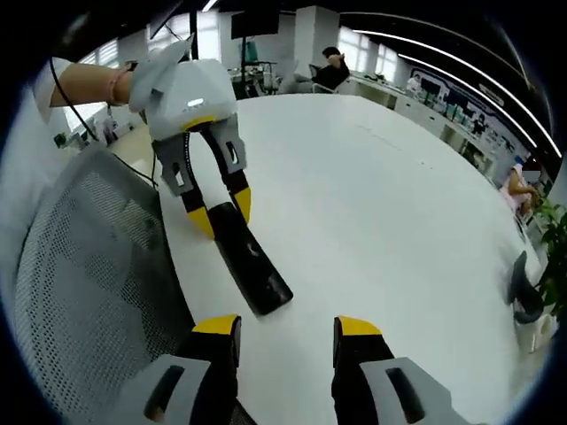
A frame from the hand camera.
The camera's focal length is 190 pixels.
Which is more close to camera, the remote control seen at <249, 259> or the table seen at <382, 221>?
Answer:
remote control
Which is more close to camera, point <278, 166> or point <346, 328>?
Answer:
point <346, 328>
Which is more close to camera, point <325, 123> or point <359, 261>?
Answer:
point <359, 261>
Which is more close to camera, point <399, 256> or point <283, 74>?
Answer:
point <399, 256>
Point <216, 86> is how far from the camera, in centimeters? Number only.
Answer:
9.7
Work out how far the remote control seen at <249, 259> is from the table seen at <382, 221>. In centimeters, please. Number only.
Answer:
19.9
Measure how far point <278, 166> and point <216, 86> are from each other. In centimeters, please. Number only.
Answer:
23.1
